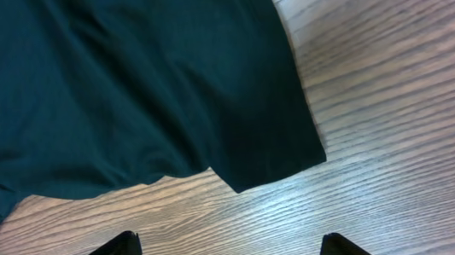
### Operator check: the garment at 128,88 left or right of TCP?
Left, that's it.

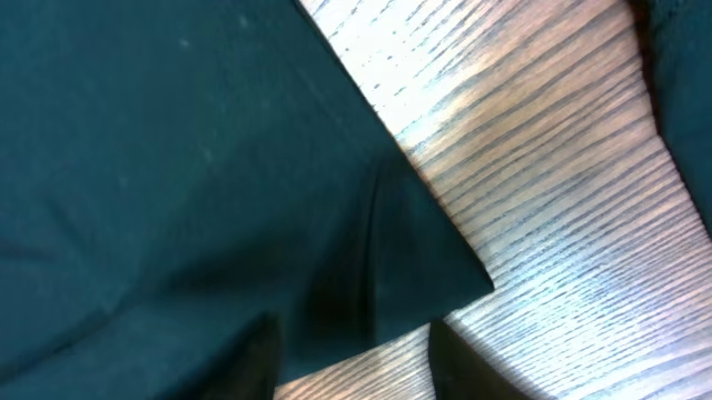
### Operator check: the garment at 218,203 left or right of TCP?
Left, that's it.

